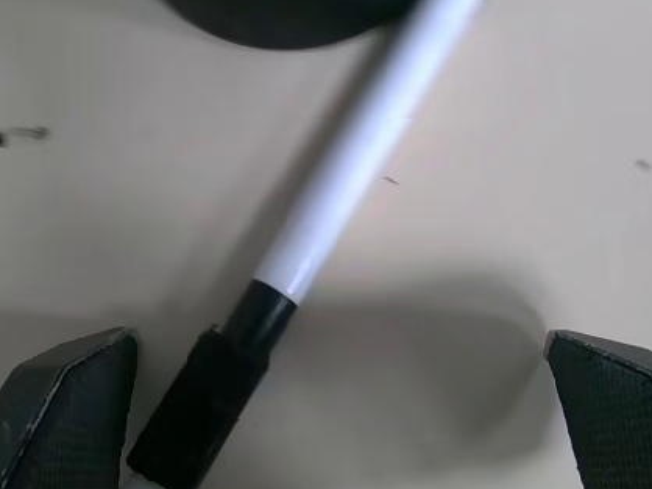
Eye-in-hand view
Tell me the distance between the camera and the white marker near 350,153. Roughly is fine. 103 millimeters
If you measured straight from pixel 353,171 to the white marker near 350,153 with a ruler, what would you get? Roughly is fine. 3 millimeters
need distance pixel 361,478 to pixel 325,450
Roughly is fine. 7 millimeters
depth from camera for pixel 403,39
Roughly is fine. 108 millimeters
What's the z-distance of pixel 365,63 from the camera? Roughly is fine. 114 millimeters
Could you check if pixel 353,171 is closer to the camera than 40 millimeters? No
Range to pixel 351,72? Roughly is fine. 113 millimeters
how far away is pixel 231,17 from the camera in this shot
Roughly is fine. 106 millimeters
